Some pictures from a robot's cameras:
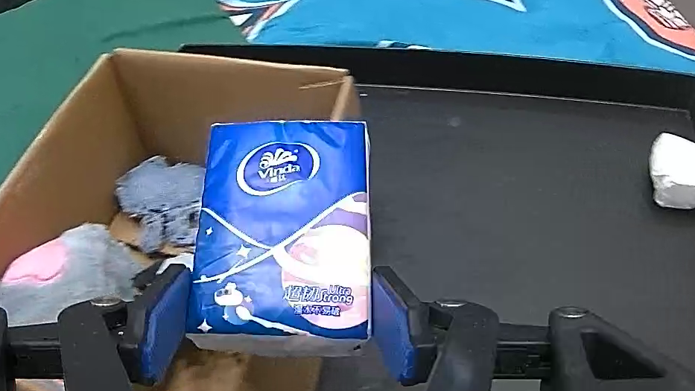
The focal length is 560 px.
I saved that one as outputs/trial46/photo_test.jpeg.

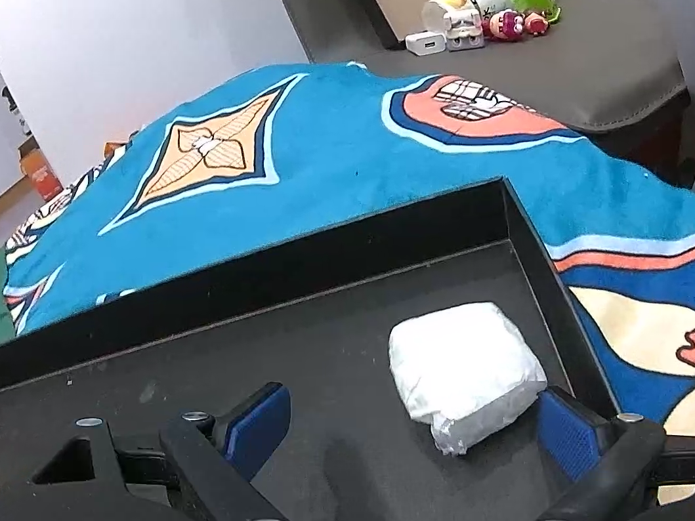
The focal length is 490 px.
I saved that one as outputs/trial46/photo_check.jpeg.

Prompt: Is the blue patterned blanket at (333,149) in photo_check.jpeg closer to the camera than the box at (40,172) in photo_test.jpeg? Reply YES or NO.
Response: NO

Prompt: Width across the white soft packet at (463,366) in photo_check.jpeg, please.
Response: approx. 40 millimetres

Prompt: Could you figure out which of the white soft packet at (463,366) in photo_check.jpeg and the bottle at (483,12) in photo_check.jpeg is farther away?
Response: the bottle

